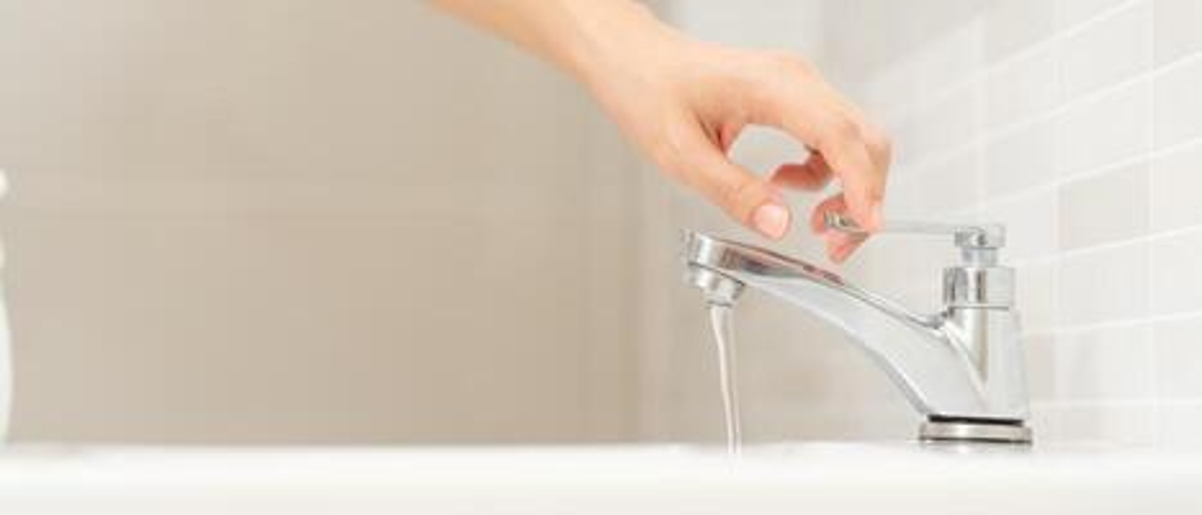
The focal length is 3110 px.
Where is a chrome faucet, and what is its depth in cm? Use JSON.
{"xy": [899, 338], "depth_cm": 132.9}
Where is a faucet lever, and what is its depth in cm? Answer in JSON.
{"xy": [963, 235], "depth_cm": 132.6}
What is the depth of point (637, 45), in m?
1.347
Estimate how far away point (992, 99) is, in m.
1.509
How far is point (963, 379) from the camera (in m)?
1.327
